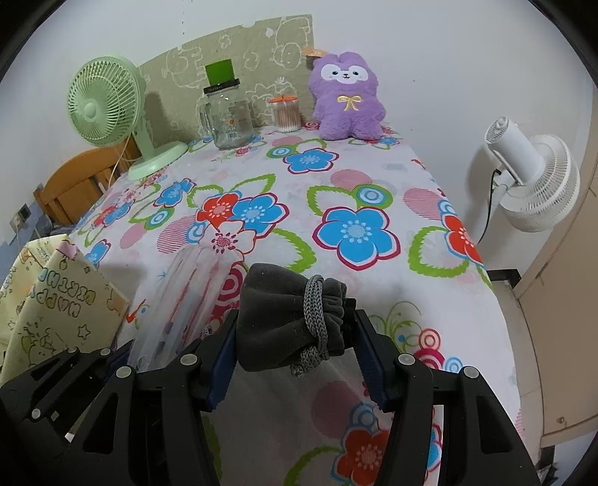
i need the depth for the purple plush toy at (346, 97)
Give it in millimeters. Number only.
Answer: 334
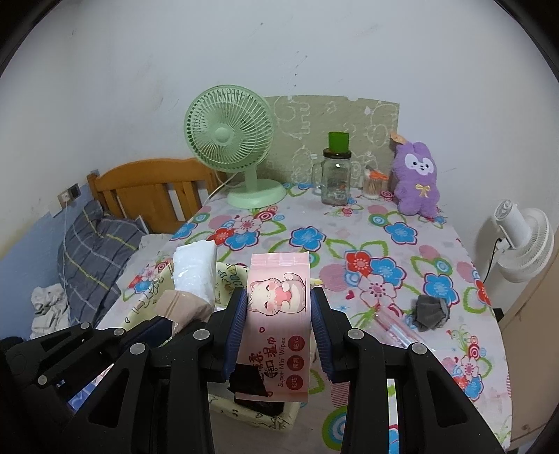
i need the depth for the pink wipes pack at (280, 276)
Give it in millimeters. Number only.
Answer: 130
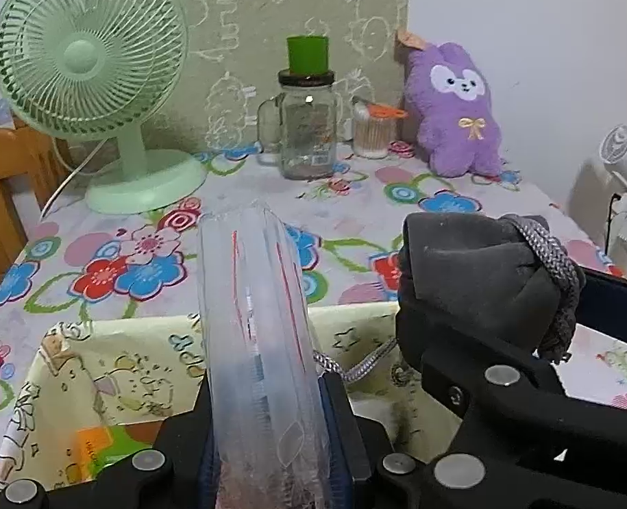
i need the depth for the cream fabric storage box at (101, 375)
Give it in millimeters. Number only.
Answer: 214
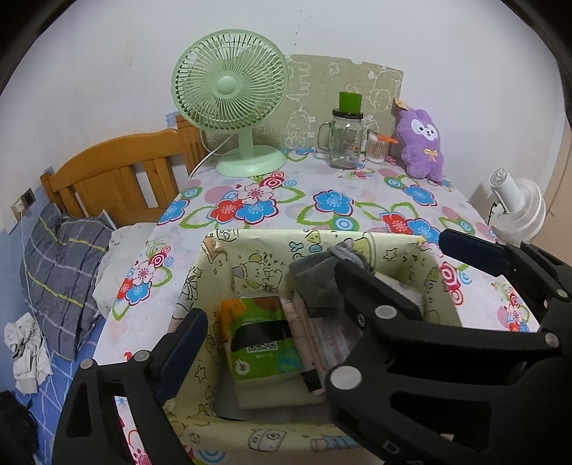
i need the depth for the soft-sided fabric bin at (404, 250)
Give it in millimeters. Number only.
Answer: 181
